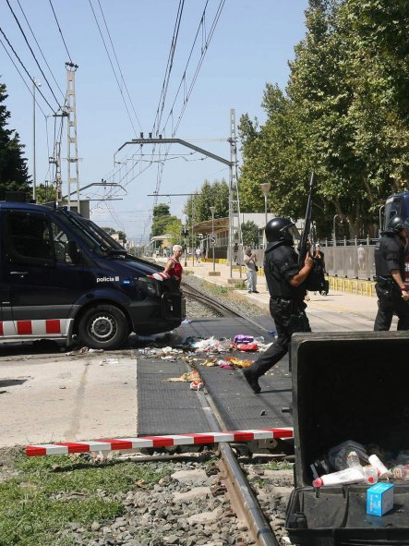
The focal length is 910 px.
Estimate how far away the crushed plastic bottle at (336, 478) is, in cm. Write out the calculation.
Edge pixels: (313, 481), (365, 474)
Real size ≈ 30.5 cm
Apparent size = √((365 − 313)² + (481 − 474)²) = 52 px
Depth = focal length × real size ÷ apparent size = 910 × 30.5 ÷ 52 = 533.8 cm
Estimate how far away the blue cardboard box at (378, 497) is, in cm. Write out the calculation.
Edge pixels: (380, 481), (380, 517)
Real size ≈ 19.2 cm
Apparent size = 517 − 481 = 36 px
Depth = focal length × real size ÷ apparent size = 910 × 19.2 ÷ 36 = 485.3 cm
